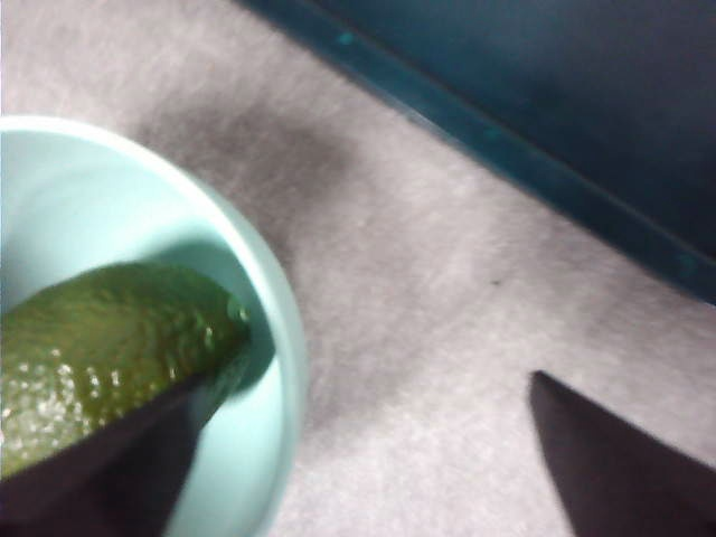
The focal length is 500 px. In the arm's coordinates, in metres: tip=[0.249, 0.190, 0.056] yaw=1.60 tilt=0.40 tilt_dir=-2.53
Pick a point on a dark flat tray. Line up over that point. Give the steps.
Dark flat tray: at (537, 67)
Spot straight below the gripper: (392, 359)
Error right in the image: about 0.038 m
Error up in the image: about 0.084 m
Image right, in the arm's axes = (cos(yaw), sin(yaw)) = (cos(1.60), sin(1.60)) = (-0.029, 1.000)
Image up, in the arm's axes = (-sin(yaw), cos(yaw)) = (-1.000, -0.029)
Move = error right * image right + error up * image up = 0.038 * (-0.029, 1.000) + 0.084 * (-1.000, -0.029) = (-0.085, 0.036) m
New position = tip + move = (0.249, 0.190) + (-0.085, 0.036) = (0.164, 0.226) m
Distance to move = sqrt((-0.085)^2 + 0.036^2) = 0.092 m
Lined up already (within 0.02 m)? 0.092 >= 0.02, so no
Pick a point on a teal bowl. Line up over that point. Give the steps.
Teal bowl: at (281, 314)
Spot straight below the gripper: (392, 359)
Error right in the image: about -0.013 m
Error up in the image: about 0.020 m
Image right, in the arm's axes = (cos(yaw), sin(yaw)) = (cos(1.60), sin(1.60)) = (-0.029, 1.000)
Image up, in the arm's axes = (-sin(yaw), cos(yaw)) = (-1.000, -0.029)
Move = error right * image right + error up * image up = -0.013 * (-0.029, 1.000) + 0.020 * (-1.000, -0.029) = (-0.020, -0.014) m
New position = tip + move = (0.249, 0.190) + (-0.020, -0.014) = (0.229, 0.176) m
Distance to move = sqrt((-0.020)^2 + (-0.014)^2) = 0.024 m
Lined up already (within 0.02 m)? 0.024 >= 0.02, so no
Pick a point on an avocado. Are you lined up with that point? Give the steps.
Avocado: at (102, 348)
Spot straight below the gripper: (392, 359)
Error right in the image: about -0.053 m
Error up in the image: about 0.013 m
Image right, in the arm's axes = (cos(yaw), sin(yaw)) = (cos(1.60), sin(1.60)) = (-0.029, 1.000)
Image up, in the arm's axes = (-sin(yaw), cos(yaw)) = (-1.000, -0.029)
Move = error right * image right + error up * image up = -0.053 * (-0.029, 1.000) + 0.013 * (-1.000, -0.029) = (-0.011, -0.053) m
New position = tip + move = (0.249, 0.190) + (-0.011, -0.053) = (0.238, 0.137) m
Distance to move = sqrt((-0.011)^2 + (-0.053)^2) = 0.054 m
Lined up (within 0.02 m)? 0.054 >= 0.02, so no
